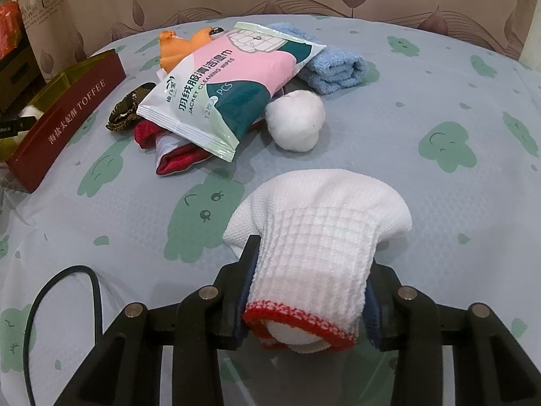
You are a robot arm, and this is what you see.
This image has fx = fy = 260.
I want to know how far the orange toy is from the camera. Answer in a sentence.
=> From where the picture was taken, the orange toy is about 197 mm away.
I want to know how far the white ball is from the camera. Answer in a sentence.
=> From where the picture was taken, the white ball is about 152 mm away.
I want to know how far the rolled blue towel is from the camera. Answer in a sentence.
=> From where the picture was taken, the rolled blue towel is about 195 mm away.
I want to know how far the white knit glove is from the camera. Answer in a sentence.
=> From where the picture was taken, the white knit glove is about 91 mm away.
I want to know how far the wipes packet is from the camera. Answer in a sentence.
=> From where the picture was taken, the wipes packet is about 148 mm away.
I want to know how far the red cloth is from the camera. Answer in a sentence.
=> From where the picture was taken, the red cloth is about 158 mm away.
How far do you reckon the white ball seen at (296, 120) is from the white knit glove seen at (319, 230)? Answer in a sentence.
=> In the real scene, the white ball and the white knit glove are separated by 82 mm, point to point.
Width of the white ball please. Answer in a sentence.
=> For the white ball, the width is 38 mm.
